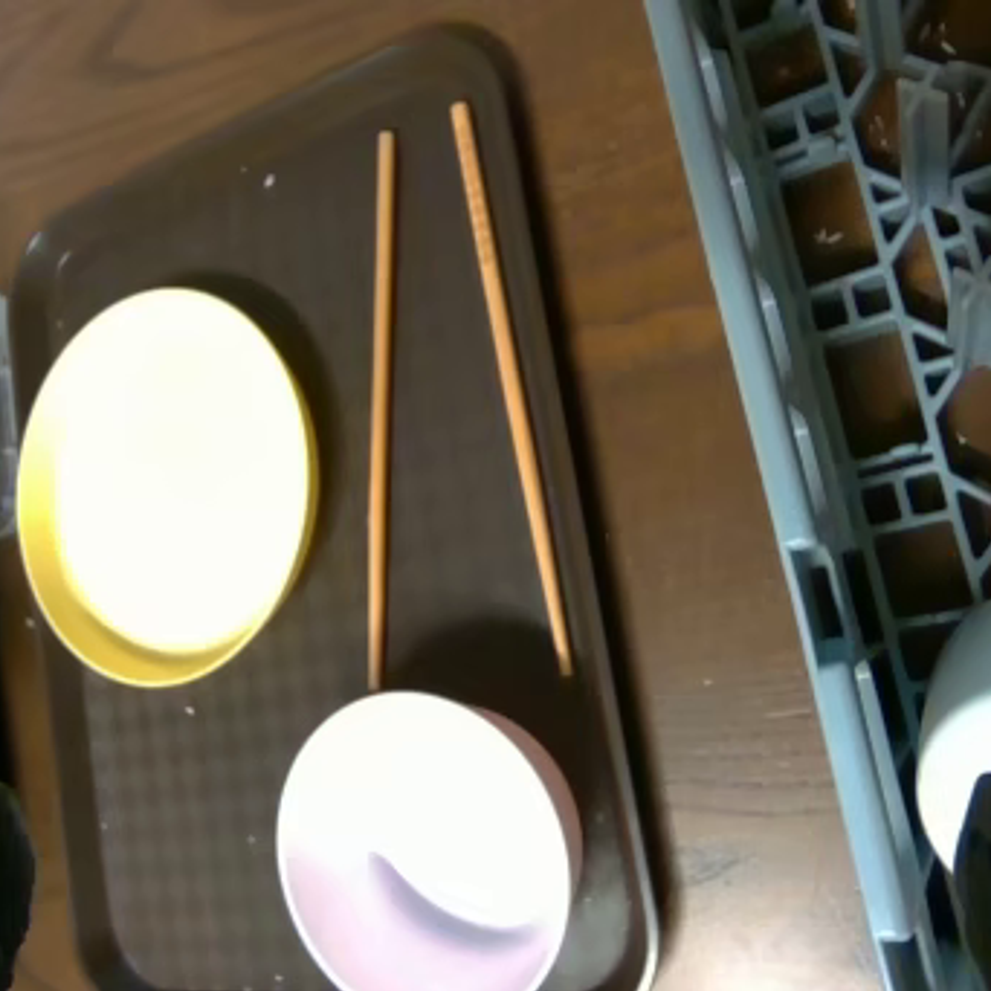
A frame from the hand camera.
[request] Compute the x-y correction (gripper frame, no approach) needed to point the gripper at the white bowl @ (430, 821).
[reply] 2 centimetres to the left; 20 centimetres down
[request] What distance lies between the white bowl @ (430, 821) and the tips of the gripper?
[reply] 30 centimetres
